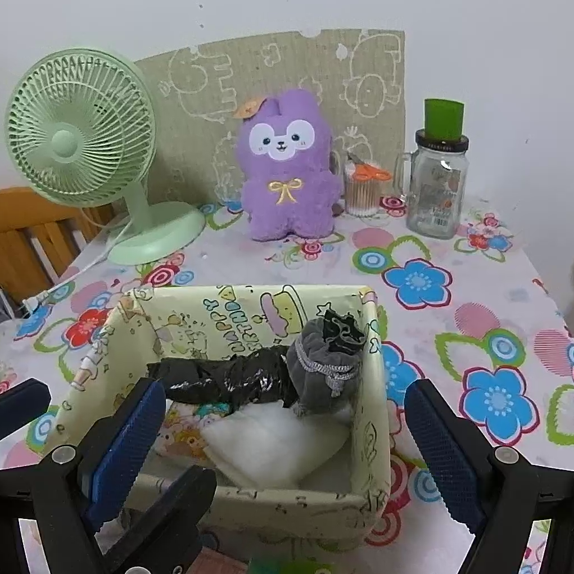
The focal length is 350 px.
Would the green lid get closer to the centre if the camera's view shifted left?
no

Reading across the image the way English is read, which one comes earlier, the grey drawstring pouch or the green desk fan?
the green desk fan

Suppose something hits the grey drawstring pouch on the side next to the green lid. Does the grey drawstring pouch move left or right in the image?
left

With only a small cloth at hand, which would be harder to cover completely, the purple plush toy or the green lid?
the purple plush toy

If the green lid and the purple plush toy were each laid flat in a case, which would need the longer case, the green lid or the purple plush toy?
the purple plush toy

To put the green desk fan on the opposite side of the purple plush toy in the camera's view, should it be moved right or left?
right

